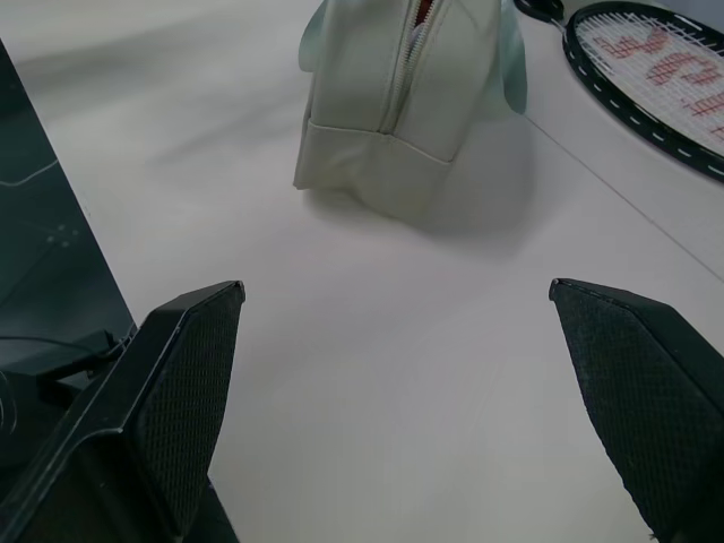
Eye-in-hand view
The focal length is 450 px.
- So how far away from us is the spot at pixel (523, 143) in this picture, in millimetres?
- 409 millimeters
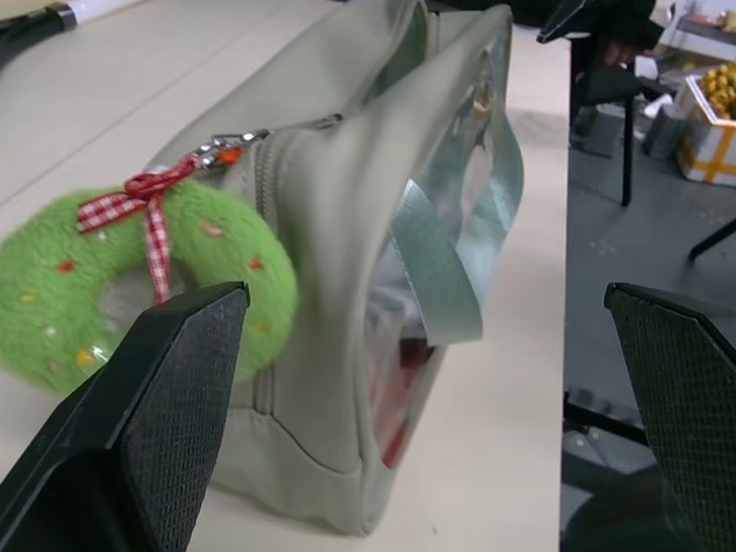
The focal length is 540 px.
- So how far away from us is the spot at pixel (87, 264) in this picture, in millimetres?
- 136 millimeters
